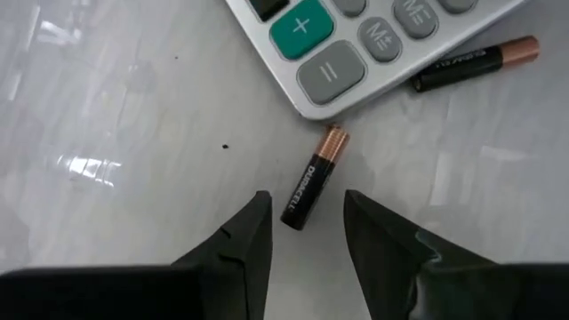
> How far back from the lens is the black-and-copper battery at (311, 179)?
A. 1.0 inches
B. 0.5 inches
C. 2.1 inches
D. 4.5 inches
D.
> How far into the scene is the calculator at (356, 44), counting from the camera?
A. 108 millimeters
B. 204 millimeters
A.
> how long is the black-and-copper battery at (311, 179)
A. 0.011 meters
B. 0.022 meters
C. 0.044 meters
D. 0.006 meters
C.
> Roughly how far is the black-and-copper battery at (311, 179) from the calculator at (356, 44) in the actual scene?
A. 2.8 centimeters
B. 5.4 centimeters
B.
